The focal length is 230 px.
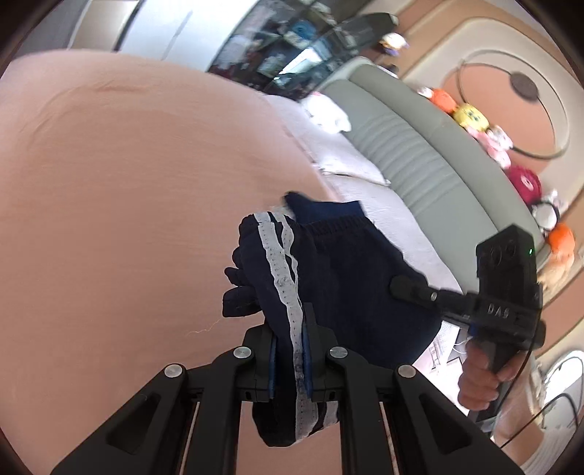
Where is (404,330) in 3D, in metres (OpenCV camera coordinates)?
(0.097, 0.071, 0.165)

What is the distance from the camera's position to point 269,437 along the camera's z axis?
86mm

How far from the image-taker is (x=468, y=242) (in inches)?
28.79

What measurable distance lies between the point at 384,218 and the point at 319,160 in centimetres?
29.1

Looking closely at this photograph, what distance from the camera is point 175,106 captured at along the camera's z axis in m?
0.444

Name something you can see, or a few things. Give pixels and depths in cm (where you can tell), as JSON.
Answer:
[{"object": "navy shorts", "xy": [346, 277]}, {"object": "peach bedsheet", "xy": [109, 219], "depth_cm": 20.6}]

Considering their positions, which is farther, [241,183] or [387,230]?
[387,230]

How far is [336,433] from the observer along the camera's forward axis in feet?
0.695

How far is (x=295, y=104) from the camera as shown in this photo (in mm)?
1011

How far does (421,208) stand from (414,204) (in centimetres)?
3.6

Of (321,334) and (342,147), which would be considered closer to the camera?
(321,334)

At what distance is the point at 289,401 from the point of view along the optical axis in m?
0.084

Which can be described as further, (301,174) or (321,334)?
(301,174)

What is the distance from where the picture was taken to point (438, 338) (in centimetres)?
50.4

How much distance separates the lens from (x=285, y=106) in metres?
0.929

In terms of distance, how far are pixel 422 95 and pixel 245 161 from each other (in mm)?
1082

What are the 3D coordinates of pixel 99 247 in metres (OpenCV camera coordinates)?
(-0.212, 0.000, 0.181)

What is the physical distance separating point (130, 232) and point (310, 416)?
0.261m
